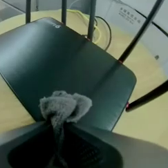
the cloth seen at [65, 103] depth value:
4.2 inches
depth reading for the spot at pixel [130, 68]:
10.9 inches
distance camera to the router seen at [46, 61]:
6.0 inches
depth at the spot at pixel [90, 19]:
7.5 inches
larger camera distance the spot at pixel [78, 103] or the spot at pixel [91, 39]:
the spot at pixel [91, 39]
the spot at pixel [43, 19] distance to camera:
8.0 inches
